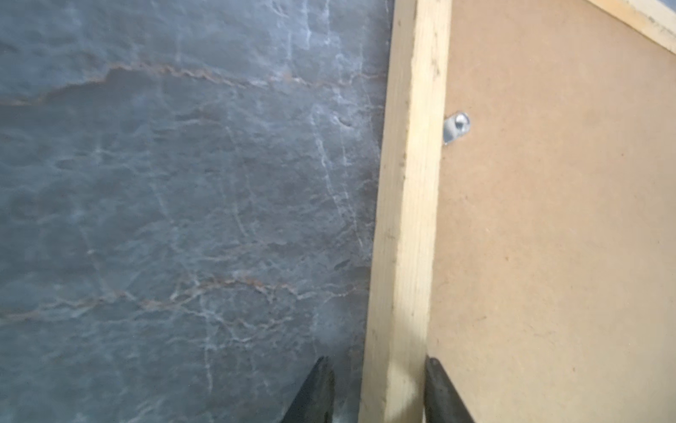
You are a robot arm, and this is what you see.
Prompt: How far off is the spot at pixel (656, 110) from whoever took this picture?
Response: Approximately 14.6 cm.

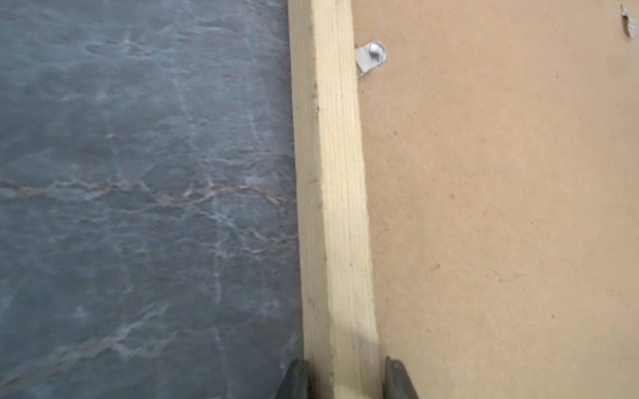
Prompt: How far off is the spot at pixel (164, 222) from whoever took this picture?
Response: Approximately 9.7 cm.

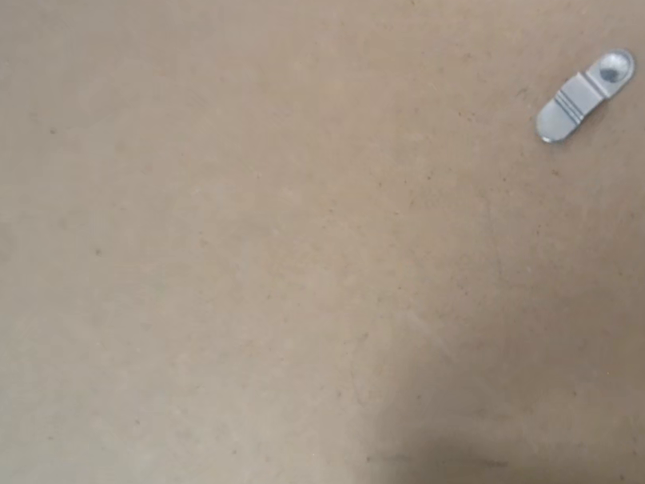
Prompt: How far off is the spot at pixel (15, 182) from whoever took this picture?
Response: Approximately 20.7 cm.

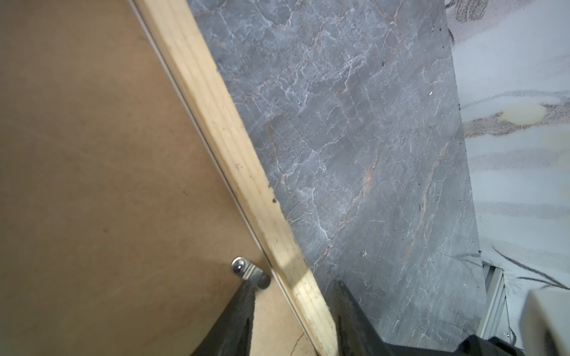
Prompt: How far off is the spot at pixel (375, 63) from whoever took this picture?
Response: Approximately 17.8 cm.

